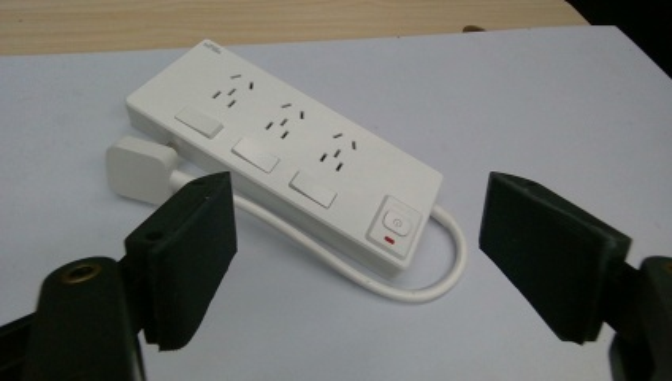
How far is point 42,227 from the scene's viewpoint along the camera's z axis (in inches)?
7.72

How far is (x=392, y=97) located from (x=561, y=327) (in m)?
0.27

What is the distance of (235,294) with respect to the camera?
20.4 cm

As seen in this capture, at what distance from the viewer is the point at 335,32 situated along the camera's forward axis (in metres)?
0.38

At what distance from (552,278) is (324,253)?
0.483 ft

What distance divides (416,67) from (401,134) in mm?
94

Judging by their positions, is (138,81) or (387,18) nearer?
(138,81)

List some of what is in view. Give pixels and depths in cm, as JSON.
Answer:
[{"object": "white plastic power strip", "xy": [286, 170], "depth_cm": 22.6}, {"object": "switch", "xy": [393, 224], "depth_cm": 22.3}]

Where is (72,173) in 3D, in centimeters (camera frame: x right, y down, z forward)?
(-16.7, -1.1, 21.5)

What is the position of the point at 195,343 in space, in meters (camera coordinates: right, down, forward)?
(-0.077, 0.083, 0.187)

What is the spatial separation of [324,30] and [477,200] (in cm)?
24.4

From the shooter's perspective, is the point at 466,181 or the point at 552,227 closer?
the point at 552,227

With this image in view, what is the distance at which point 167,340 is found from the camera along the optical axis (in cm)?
7.2

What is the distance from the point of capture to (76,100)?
0.24 meters

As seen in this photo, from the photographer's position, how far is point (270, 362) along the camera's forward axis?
19.1 centimetres

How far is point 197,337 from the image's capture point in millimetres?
188

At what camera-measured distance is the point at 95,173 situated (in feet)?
0.72
